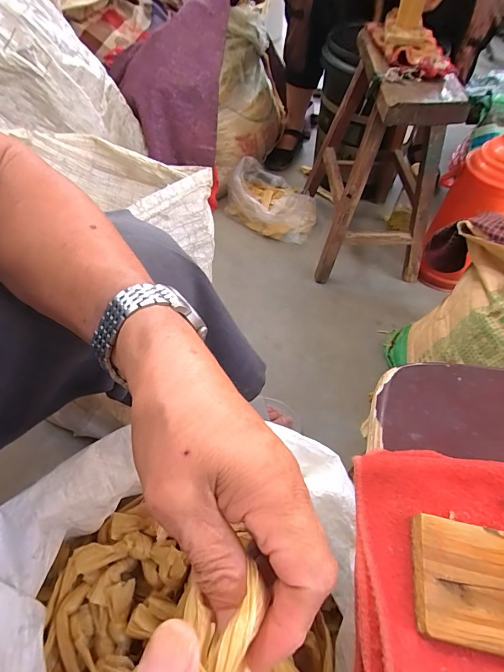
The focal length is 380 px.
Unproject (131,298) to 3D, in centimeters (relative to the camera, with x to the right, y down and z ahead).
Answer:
(-6.5, -2.0, 20.7)

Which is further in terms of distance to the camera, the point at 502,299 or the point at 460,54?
the point at 460,54

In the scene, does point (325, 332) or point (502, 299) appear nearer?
point (502, 299)

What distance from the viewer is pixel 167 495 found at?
0.155 metres

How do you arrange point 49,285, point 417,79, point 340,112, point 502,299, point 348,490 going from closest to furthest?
point 49,285, point 348,490, point 502,299, point 417,79, point 340,112

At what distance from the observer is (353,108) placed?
3.118ft

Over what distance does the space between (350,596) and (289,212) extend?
936 mm

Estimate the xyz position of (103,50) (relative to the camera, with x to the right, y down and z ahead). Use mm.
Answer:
(-529, -1015, 1353)

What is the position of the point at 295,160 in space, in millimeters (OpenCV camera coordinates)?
(147, -592, 1278)

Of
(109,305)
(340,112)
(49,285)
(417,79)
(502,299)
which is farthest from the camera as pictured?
(340,112)

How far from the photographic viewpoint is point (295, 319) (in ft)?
3.048

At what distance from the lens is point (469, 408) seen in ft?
0.956

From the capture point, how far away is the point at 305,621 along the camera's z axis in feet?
0.481

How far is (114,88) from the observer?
98.1 centimetres

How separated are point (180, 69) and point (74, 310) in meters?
0.998

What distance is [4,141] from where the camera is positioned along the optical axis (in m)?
0.266

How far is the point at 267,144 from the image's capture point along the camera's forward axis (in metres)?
1.176

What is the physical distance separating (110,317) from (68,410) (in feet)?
1.692

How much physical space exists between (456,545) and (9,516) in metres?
0.306

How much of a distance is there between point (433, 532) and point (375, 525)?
34 millimetres

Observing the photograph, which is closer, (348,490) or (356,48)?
(348,490)

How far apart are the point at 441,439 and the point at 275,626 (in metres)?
0.187

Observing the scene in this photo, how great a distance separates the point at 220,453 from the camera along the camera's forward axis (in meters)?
0.156
